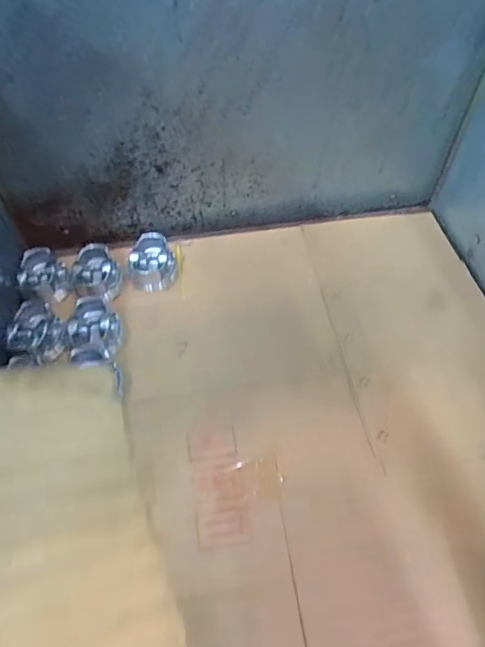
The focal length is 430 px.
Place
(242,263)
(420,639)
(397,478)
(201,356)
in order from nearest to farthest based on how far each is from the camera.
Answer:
(420,639) < (397,478) < (201,356) < (242,263)

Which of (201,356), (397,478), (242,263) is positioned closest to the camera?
(397,478)

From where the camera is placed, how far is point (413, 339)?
0.618m

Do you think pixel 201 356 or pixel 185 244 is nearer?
pixel 201 356

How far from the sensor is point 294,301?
67.3 centimetres

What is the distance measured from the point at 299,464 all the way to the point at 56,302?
1.408 ft

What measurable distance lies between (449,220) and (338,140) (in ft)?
0.796

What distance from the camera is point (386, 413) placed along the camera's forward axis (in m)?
0.564

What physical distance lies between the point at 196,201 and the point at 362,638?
62.2cm

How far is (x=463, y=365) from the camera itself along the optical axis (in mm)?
607

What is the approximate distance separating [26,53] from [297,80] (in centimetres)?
34.4

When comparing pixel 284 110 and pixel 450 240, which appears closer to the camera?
pixel 284 110

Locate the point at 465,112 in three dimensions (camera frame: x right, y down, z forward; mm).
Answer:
(344, -327, 670)

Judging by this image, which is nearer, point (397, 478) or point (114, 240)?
point (397, 478)

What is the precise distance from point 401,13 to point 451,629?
713 mm

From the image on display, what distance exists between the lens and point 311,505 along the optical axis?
19.87 inches

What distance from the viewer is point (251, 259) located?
28.39 inches

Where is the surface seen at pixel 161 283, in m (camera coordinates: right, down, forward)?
(-0.124, -0.062, 0.665)

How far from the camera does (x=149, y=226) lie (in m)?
0.743

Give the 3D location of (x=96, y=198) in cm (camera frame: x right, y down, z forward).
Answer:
(-23.1, -19.8, 68.4)

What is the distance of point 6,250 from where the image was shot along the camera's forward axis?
0.682m

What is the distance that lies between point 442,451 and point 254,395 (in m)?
0.245

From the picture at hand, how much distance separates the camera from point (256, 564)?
47.3 cm
